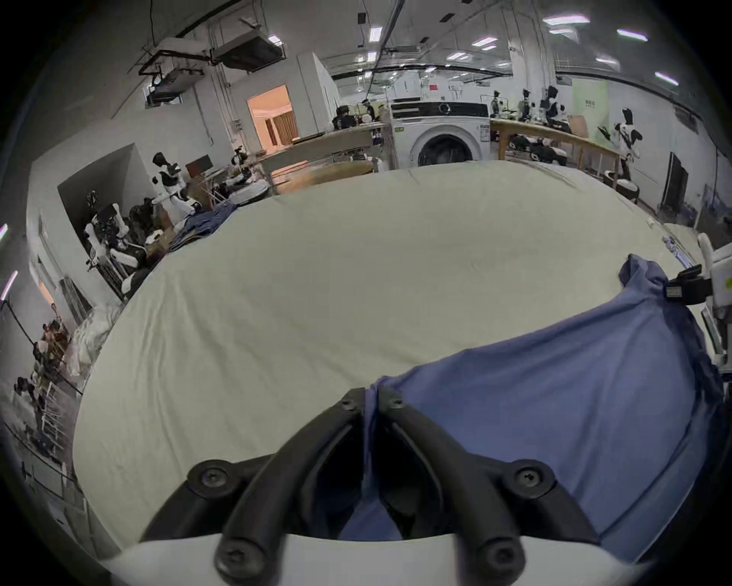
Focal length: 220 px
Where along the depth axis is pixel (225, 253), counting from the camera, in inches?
The depth is 18.3 in.
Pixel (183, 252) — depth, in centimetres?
Looks like 56.5 cm.
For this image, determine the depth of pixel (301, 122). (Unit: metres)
I'd estimate 4.344 m.
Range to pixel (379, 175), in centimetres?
It's about 69.4 cm away.
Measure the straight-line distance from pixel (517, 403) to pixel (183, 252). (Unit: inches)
About 35.0 in, straight-line.
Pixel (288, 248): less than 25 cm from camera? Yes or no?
No.
